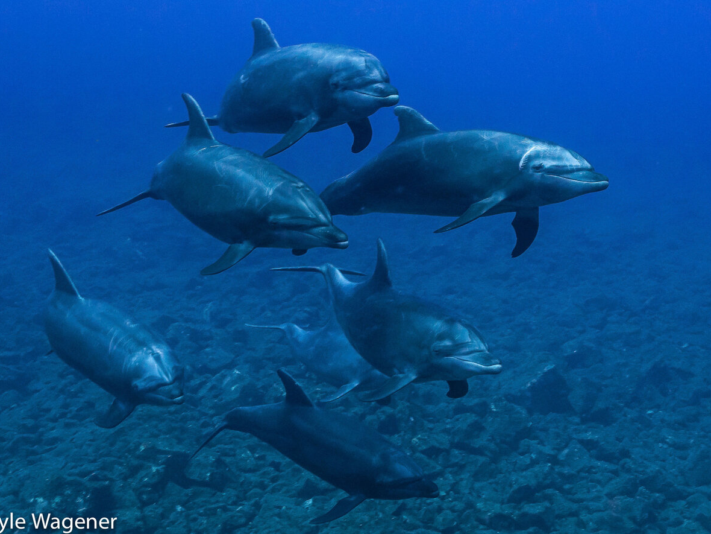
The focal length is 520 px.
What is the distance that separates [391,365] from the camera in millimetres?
4027

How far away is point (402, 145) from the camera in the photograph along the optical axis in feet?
12.3

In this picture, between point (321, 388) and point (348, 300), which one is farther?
point (321, 388)

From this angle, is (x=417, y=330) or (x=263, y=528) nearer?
(x=417, y=330)

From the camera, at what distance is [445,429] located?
712 centimetres

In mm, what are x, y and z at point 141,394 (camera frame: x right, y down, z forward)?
(-1898, 1136, 4694)

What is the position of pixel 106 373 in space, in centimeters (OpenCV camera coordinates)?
(-229, 98, 486)

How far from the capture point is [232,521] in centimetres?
561

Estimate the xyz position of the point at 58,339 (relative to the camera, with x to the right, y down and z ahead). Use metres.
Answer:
(-2.94, 0.72, 5.25)

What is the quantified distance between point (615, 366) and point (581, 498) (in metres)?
4.38

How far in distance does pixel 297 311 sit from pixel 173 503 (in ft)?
18.6

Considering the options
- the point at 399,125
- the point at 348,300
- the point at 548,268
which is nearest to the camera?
the point at 399,125

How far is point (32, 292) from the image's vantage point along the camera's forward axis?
1352 cm

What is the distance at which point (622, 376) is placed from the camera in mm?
9564

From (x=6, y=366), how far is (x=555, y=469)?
898 centimetres

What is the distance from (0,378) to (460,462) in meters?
7.63

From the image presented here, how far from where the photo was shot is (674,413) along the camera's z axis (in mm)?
8627

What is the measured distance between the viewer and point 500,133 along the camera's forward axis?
342 cm

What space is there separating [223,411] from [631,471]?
222 inches

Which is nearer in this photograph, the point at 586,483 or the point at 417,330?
the point at 417,330

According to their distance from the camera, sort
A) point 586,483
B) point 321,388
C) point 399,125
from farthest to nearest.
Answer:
1. point 321,388
2. point 586,483
3. point 399,125

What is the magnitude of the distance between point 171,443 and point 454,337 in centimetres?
453

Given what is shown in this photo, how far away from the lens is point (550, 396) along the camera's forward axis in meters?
8.45
